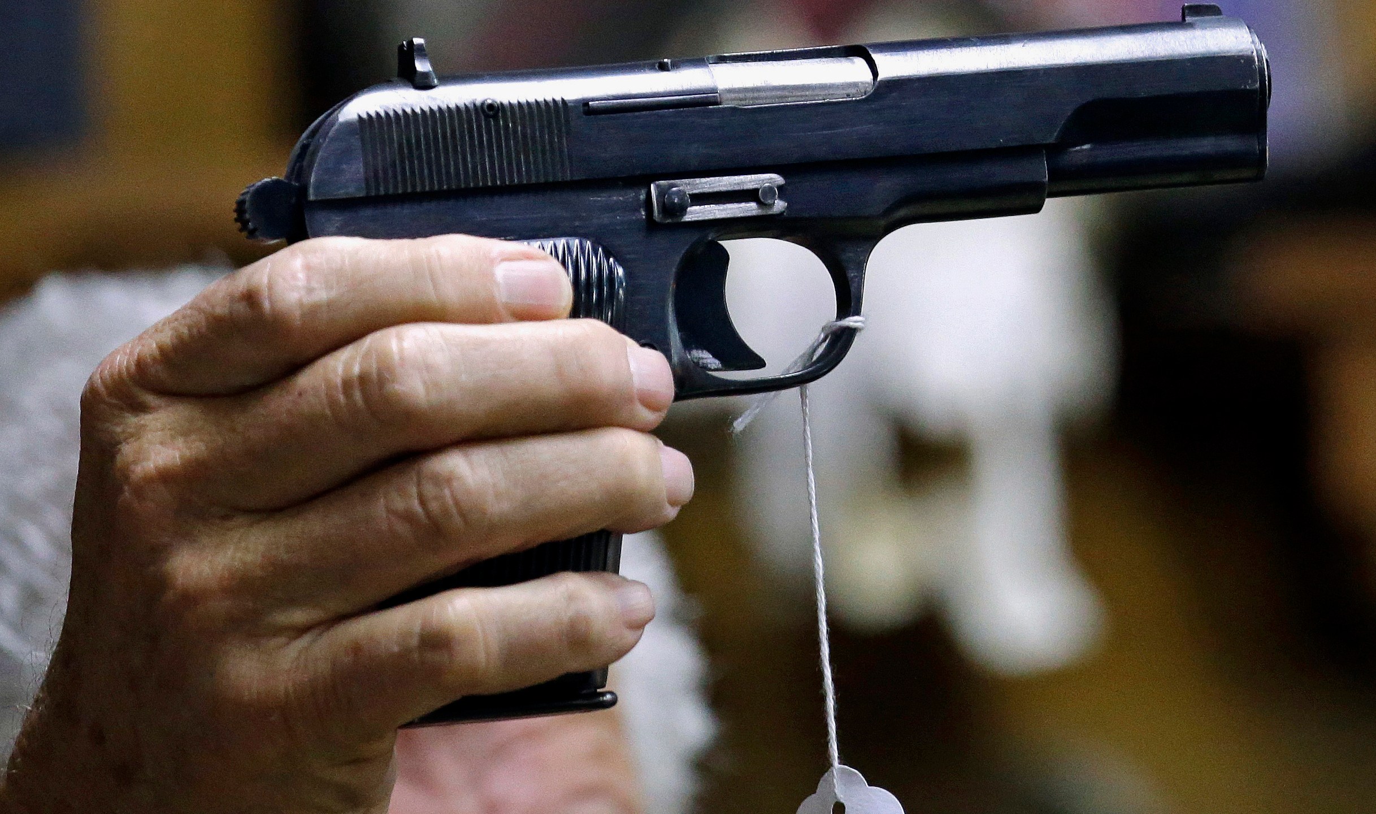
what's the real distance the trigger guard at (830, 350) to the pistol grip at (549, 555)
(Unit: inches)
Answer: roughly 2.8 inches
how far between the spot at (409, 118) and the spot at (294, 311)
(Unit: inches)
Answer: roughly 1.8 inches
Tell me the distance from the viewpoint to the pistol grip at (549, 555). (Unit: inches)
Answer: roughly 9.8 inches
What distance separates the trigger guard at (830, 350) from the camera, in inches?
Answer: roughly 11.1 inches
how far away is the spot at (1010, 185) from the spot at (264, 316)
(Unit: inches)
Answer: roughly 5.6 inches
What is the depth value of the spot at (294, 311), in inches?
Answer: roughly 9.1 inches
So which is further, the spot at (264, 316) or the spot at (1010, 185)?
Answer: the spot at (1010, 185)
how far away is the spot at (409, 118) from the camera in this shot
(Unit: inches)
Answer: roughly 10.0 inches
